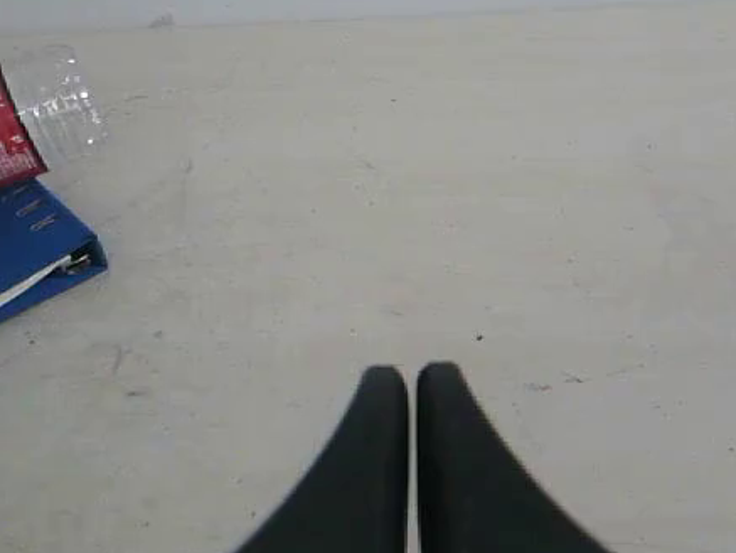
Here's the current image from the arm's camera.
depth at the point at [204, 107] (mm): 580
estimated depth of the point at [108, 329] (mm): 407
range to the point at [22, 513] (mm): 331
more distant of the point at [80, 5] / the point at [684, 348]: point at [80, 5]
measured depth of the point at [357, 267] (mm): 430
